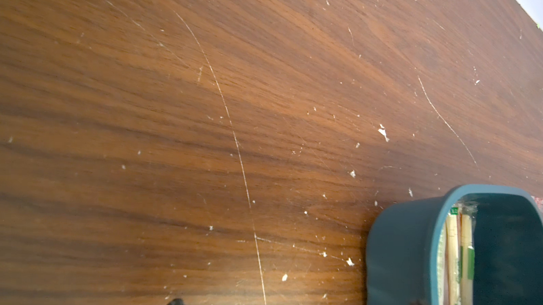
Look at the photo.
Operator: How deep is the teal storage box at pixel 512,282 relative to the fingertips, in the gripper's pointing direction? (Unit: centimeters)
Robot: 8.5cm
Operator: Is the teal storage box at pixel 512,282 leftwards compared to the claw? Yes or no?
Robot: No
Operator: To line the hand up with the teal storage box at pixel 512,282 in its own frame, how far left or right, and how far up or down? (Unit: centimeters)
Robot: 20.3cm to the right, 9.6cm down
